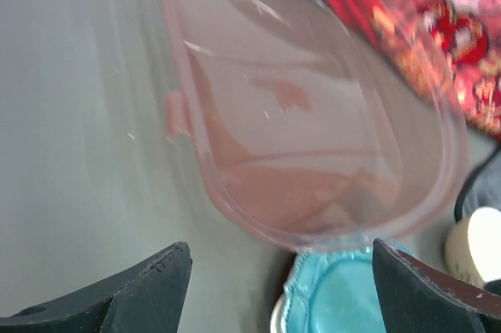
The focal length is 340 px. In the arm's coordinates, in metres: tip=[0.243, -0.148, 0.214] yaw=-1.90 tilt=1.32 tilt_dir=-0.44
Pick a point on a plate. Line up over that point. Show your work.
Plate: pixel (333, 330)
Going straight down, the gripper lands at: (195, 304)
Gap right in the image ≈ 0.133 m
Gap up in the image ≈ -0.020 m
Image right, in the arm's axes = (cos(yaw), sin(yaw)) = (cos(-1.90), sin(-1.90)) = (-0.323, -0.946)
Image up, in the arm's axes = (-sin(yaw), cos(yaw)) = (0.946, -0.323)
Move = gap right × image right + gap up × image up = 0.133 × (-0.323, -0.946) + (-0.020) × (0.946, -0.323) = (-0.062, -0.119) m
Goal = tip + move = (0.243, -0.148) + (-0.062, -0.119) = (0.181, -0.267) m
Distance to move = √((-0.062)² + (-0.119)²) = 0.134 m
Lined up to begin with (within 0.02 m)? 0.134 ≥ 0.02, so no
